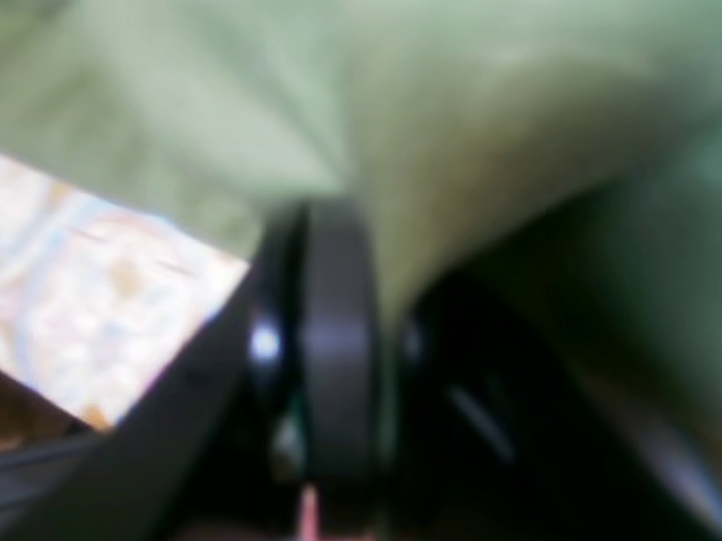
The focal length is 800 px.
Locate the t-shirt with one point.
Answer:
(533, 22)

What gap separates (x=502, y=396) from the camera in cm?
8.2

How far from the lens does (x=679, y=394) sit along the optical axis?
0.423ft

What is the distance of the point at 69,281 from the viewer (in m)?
0.238

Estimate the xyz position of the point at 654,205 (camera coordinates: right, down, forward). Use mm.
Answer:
(46, -10, 126)

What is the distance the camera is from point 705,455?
129 mm

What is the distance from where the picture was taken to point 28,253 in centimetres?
25.0

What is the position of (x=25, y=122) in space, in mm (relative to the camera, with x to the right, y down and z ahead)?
(-91, -40, 218)

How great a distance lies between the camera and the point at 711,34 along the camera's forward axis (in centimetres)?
11.7

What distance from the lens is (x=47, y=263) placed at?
24.5 centimetres

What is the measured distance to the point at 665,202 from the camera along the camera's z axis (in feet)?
0.411
